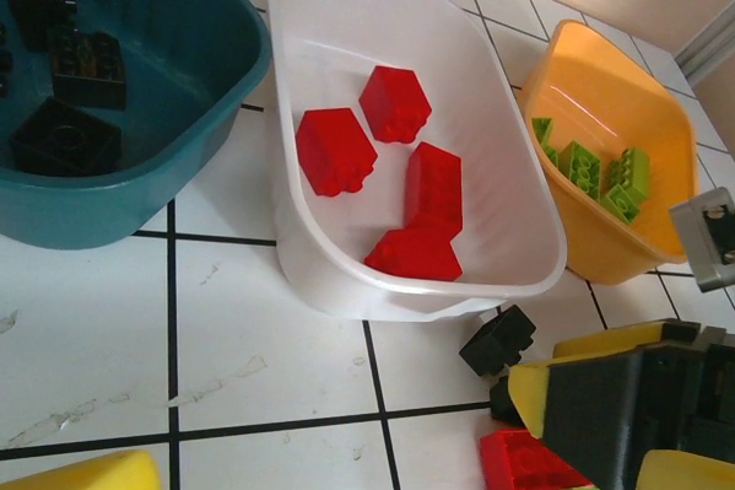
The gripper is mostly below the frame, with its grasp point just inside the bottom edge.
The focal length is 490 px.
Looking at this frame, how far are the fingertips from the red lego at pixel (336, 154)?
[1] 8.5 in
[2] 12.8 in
[1] 8.5 in
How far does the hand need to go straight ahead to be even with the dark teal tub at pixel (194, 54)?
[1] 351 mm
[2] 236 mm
[2] 236 mm
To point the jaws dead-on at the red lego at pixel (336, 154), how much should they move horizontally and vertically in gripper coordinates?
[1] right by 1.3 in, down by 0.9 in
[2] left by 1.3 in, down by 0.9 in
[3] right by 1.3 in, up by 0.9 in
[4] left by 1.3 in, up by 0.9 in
[4] left by 1.3 in, up by 0.9 in
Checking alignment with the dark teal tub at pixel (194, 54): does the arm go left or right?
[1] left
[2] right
[1] left
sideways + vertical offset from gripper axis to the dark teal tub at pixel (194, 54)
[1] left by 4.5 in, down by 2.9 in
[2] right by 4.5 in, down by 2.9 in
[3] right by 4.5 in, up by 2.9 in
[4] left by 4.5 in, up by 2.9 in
[4] left by 4.5 in, up by 2.9 in
